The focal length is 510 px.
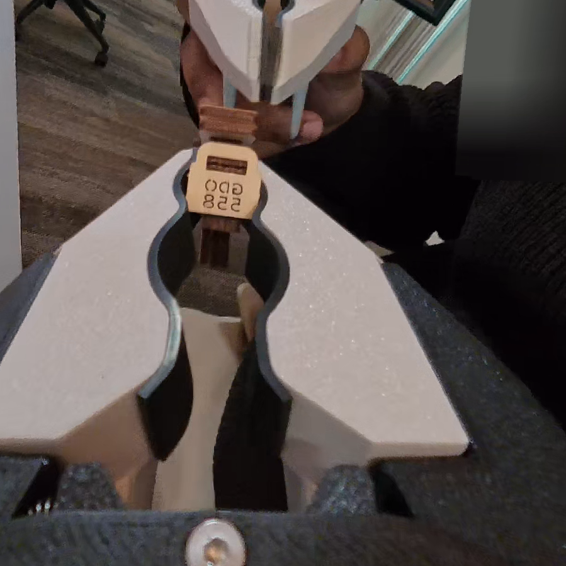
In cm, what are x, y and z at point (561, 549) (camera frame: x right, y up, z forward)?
(2.9, -2.7, 6.3)

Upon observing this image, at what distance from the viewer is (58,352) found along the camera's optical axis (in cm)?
7.5

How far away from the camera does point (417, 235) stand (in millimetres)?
436

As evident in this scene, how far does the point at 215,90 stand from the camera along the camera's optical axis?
200 mm

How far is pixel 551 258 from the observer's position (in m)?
0.245

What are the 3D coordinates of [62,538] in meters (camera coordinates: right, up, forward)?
(-0.023, -0.025, 0.053)

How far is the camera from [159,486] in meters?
0.289

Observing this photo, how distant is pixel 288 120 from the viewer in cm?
24.0

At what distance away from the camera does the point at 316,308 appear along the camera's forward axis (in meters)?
0.087

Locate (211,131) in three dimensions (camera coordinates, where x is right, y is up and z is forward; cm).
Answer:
(-1.9, 3.9, 12.4)

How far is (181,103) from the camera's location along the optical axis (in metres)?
2.371

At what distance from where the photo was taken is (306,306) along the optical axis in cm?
8.7
